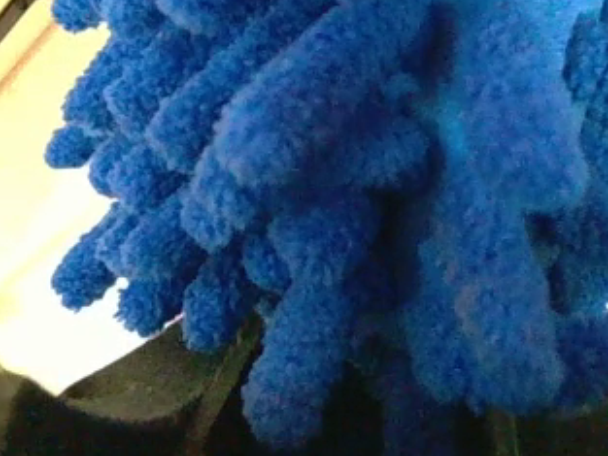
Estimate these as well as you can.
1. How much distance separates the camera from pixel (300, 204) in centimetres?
7.5 centimeters
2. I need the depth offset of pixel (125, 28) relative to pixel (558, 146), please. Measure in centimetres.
2.4 centimeters
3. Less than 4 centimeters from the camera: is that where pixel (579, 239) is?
no
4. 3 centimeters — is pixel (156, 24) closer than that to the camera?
no
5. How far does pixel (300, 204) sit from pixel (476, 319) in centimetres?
2.0 centimeters
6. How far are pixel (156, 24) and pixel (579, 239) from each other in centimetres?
5.3 centimeters
